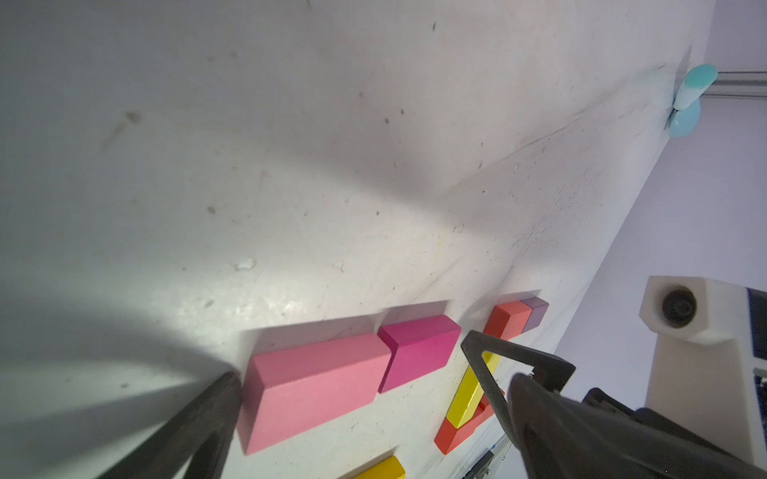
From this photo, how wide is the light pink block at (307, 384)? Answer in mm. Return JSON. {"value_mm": 33}
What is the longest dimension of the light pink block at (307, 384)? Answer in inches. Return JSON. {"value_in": 2.4}
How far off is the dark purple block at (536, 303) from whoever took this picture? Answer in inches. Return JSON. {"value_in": 11.4}
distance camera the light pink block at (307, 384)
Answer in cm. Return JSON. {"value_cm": 9.8}
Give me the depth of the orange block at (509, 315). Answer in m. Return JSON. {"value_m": 0.229}
